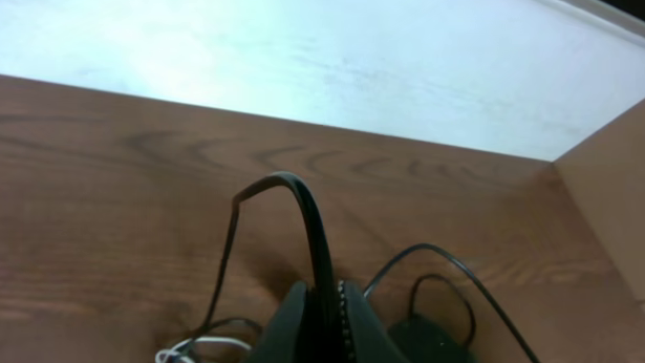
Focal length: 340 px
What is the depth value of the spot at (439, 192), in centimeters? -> 73.4 cm
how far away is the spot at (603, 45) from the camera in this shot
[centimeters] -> 64.9 cm
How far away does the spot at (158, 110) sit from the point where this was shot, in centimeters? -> 57.5 cm
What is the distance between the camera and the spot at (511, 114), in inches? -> 30.9 in
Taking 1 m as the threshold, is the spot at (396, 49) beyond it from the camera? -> no
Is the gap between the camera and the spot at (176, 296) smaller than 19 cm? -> no
